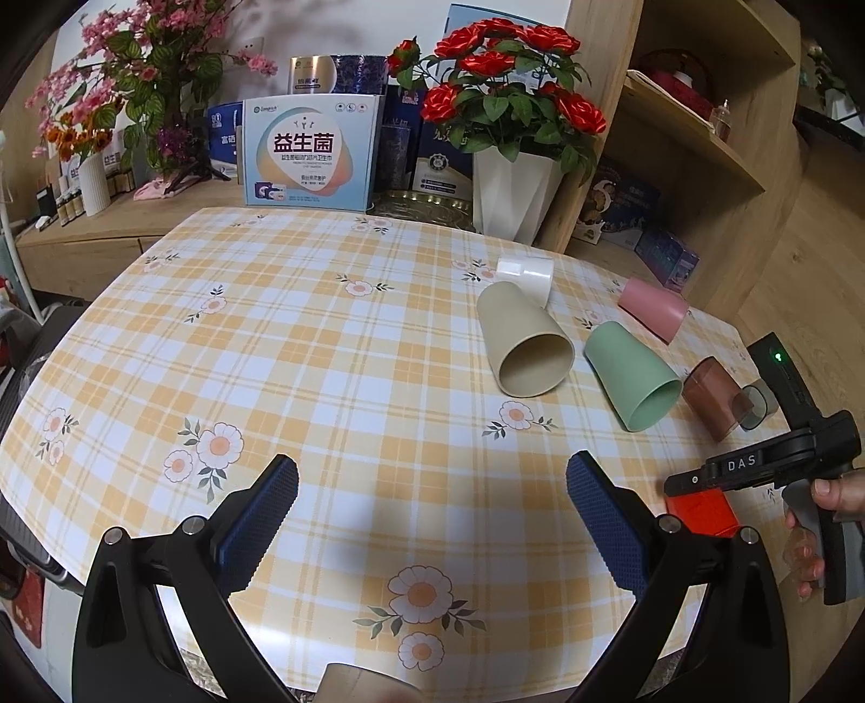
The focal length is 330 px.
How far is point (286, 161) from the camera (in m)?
0.52
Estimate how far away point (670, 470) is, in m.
0.26
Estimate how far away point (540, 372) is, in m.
0.30
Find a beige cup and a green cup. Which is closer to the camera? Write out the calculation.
Beige cup: pixel (530, 352), depth ≈ 31.4 cm
Green cup: pixel (641, 386), depth ≈ 25.0 cm
Compare the depths: 25.0 < 31.4
Answer: green cup
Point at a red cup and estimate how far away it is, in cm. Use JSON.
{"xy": [662, 311], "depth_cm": 39.6}
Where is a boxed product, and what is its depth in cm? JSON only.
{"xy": [307, 147], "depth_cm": 49.7}
